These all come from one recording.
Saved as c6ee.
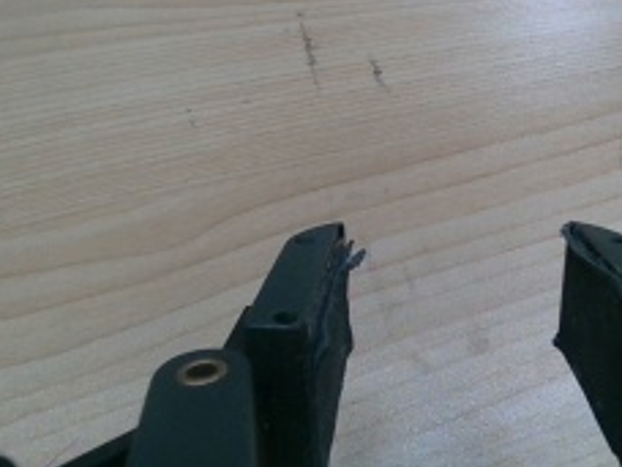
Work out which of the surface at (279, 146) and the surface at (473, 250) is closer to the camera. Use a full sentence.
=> Comparing the surface at (279, 146) and the surface at (473, 250), the smaller distance from the camera belongs to the surface at (473, 250).
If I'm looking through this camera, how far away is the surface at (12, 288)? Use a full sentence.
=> As far as I can tell, the surface at (12, 288) is 169 millimetres from the camera.
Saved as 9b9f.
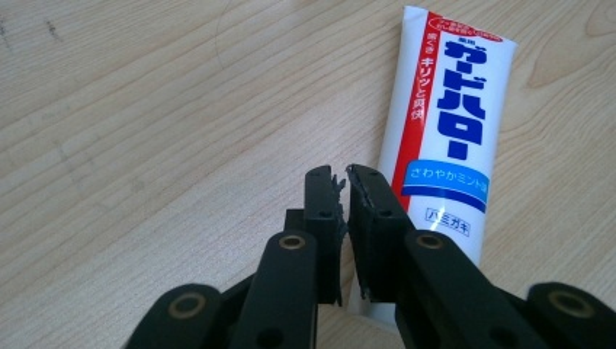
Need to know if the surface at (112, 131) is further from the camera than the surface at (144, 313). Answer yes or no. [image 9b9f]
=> Yes
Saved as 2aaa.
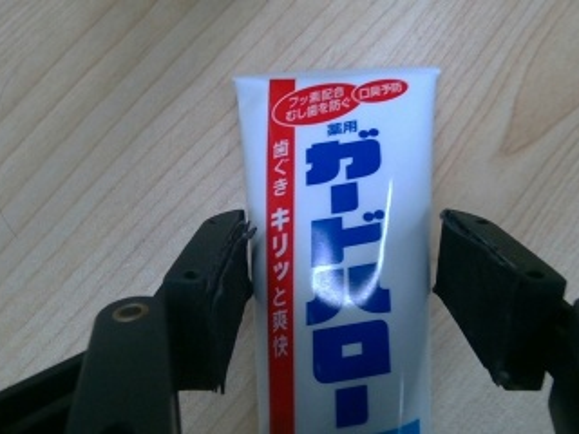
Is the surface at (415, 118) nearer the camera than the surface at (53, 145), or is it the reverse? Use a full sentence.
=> Of the surface at (415, 118) and the surface at (53, 145), the camera is closer to the surface at (415, 118).
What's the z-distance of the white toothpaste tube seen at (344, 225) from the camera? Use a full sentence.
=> Measured from the camera, the white toothpaste tube seen at (344, 225) is 98 millimetres away.
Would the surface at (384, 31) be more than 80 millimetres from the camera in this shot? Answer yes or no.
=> Yes
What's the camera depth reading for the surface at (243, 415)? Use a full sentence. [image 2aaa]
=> Relative to the camera, the surface at (243, 415) sits at a depth of 118 millimetres.
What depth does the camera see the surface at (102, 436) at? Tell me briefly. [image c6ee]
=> The depth of the surface at (102, 436) is 145 millimetres.
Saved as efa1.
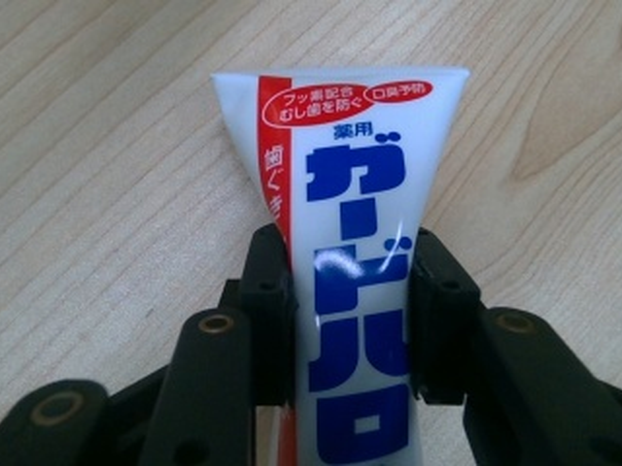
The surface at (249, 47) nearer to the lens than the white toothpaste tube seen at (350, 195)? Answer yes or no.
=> No
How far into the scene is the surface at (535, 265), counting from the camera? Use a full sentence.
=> Measured from the camera, the surface at (535, 265) is 126 millimetres away.
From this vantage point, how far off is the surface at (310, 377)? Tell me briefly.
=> The depth of the surface at (310, 377) is 81 millimetres.
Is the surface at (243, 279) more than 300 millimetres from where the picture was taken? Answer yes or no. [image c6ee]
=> No
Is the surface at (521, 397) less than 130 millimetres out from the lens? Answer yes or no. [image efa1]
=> Yes
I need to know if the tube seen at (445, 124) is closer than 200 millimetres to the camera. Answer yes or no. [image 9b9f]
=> Yes
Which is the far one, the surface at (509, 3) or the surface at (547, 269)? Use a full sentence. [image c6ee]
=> Of the pair the surface at (509, 3) and the surface at (547, 269), the one farther out is the surface at (509, 3).
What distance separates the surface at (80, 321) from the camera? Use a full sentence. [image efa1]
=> The range from the camera to the surface at (80, 321) is 110 millimetres.
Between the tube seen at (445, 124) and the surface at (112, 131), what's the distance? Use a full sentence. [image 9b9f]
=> The real-world distance between the tube seen at (445, 124) and the surface at (112, 131) is approximately 144 millimetres.
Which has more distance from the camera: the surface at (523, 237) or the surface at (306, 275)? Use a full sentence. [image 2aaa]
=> Between the surface at (306, 275) and the surface at (523, 237), the one lying at greater depth is the surface at (523, 237).
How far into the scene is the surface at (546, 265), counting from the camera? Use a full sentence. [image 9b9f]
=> In camera coordinates, the surface at (546, 265) has a depth of 131 millimetres.
